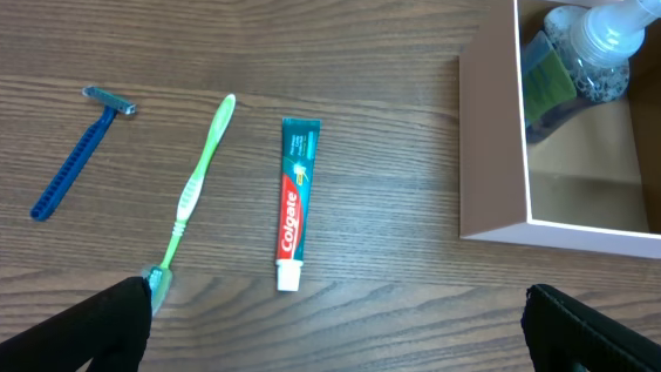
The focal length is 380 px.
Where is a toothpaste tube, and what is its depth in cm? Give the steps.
Location: (300, 130)
Opposite edges: (293, 289), (301, 120)
Span in the image = √((301 - 293)² + (289 - 120)²) = 169 px
Real span ≈ 14.2 cm
Depth = focal length × real span / span in the image = 380 × 14.2 / 169 = 31.9 cm
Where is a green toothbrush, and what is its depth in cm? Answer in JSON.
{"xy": [157, 274], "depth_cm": 29.1}
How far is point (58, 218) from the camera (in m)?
0.299
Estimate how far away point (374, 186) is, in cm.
33.6
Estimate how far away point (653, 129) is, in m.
0.359
